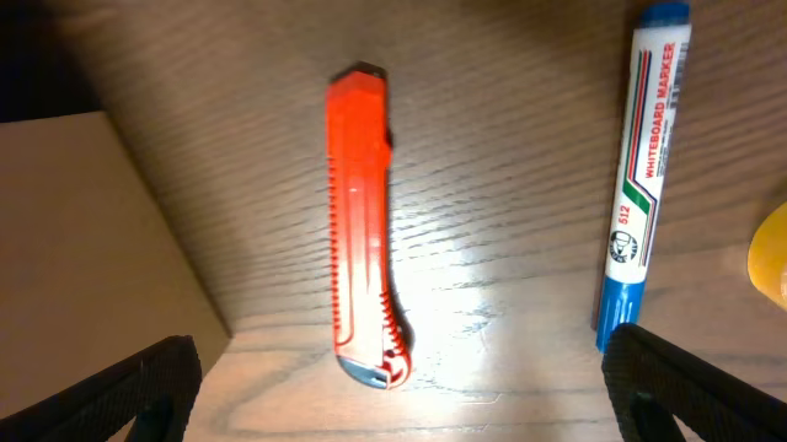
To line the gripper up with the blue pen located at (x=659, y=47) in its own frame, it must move 6.9 centimeters up.
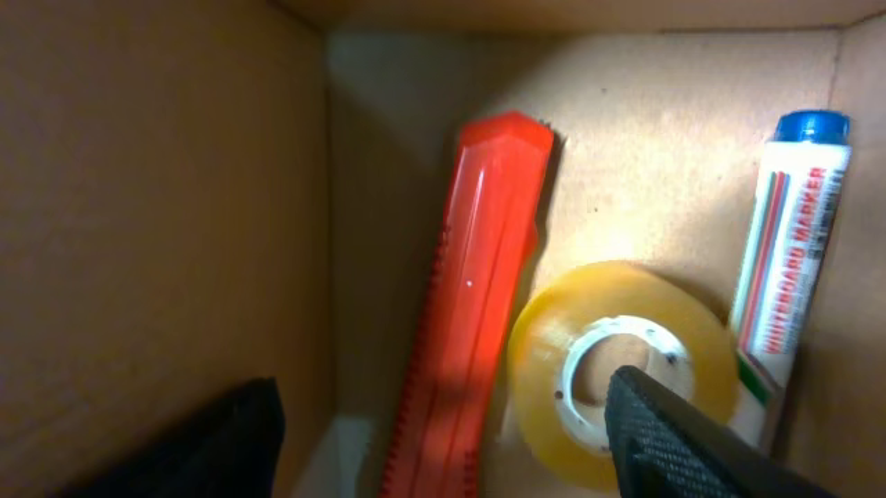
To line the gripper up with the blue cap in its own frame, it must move 5.4 centimeters up.
